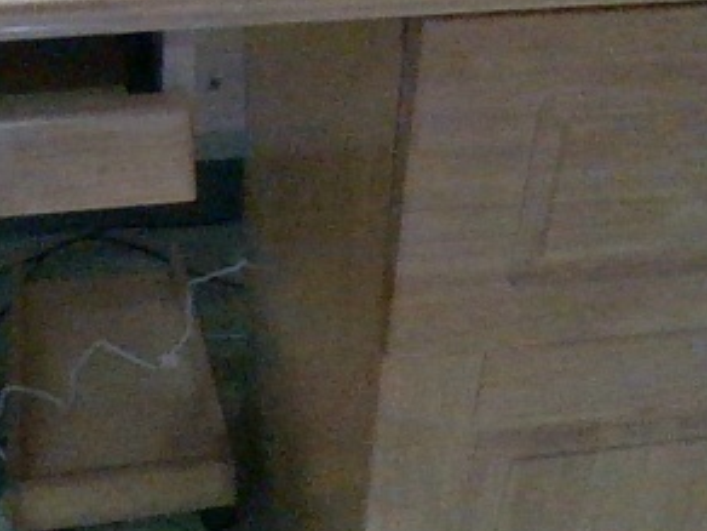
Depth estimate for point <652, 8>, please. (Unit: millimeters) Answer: It's 454 millimeters away.
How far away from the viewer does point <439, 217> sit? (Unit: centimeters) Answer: 49.3 centimeters.
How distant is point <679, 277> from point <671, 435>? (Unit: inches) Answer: approx 5.1 inches
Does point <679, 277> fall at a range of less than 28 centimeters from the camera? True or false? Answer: false
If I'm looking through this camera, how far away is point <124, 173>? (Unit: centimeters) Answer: Estimated at 41.9 centimeters.
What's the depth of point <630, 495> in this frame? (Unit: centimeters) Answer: It's 66.8 centimeters away.
